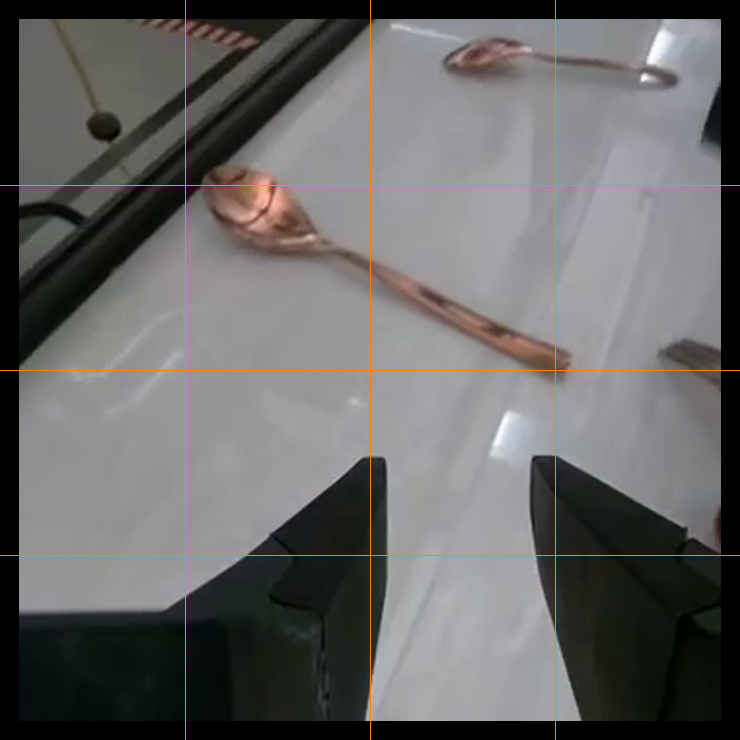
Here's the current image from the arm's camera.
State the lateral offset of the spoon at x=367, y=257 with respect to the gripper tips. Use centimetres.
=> 3.4 centimetres left
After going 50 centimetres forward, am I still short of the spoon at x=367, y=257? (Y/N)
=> N
